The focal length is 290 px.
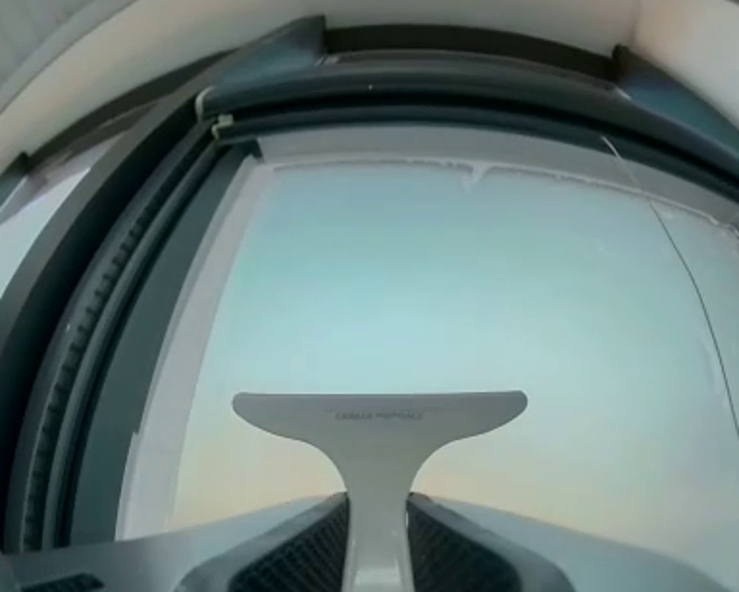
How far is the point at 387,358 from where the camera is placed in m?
0.215

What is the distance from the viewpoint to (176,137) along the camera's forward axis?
28.9 cm

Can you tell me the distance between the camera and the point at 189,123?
30.6 centimetres

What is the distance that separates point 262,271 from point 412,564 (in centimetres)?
26.3

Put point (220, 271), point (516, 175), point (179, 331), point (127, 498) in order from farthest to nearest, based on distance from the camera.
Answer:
point (516, 175), point (220, 271), point (179, 331), point (127, 498)

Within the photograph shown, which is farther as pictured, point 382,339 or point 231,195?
point 231,195

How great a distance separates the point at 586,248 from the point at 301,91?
1.121 ft

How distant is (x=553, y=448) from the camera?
16.2cm

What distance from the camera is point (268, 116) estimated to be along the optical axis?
11.79 inches

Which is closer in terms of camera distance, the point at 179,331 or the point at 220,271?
the point at 179,331

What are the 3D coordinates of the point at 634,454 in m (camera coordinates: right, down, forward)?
(0.199, 0.110, 0.148)

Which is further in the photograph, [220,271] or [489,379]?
[220,271]

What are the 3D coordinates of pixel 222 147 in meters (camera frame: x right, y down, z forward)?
(-0.172, -0.181, 0.320)

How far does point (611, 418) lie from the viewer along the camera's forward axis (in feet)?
0.549

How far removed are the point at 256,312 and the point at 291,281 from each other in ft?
0.138

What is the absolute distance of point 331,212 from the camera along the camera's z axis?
319 millimetres

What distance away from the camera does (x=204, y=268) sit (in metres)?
0.291

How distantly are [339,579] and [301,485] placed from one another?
10.3cm

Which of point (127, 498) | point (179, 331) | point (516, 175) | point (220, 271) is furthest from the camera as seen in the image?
point (516, 175)

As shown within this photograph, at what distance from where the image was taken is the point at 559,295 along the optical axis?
0.234 metres

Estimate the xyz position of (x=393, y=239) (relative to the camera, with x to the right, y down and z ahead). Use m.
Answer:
(0.023, -0.056, 0.287)

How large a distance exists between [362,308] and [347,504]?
16.6 centimetres

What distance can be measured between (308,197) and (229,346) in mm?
196
